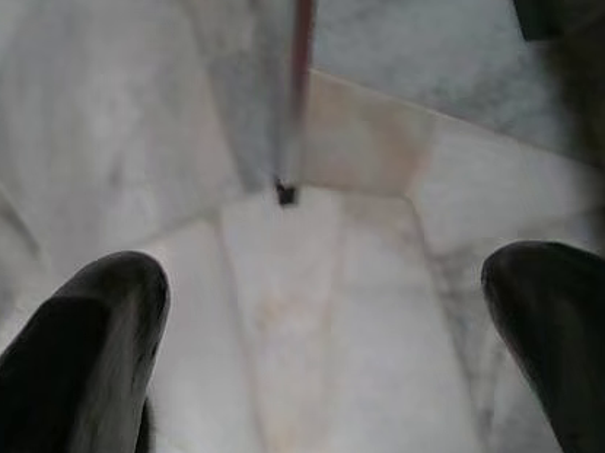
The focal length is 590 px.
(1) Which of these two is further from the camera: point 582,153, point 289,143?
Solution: Point 582,153.
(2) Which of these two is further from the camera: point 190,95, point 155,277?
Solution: Point 190,95.
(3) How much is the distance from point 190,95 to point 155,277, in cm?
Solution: Roughly 57.7 centimeters.
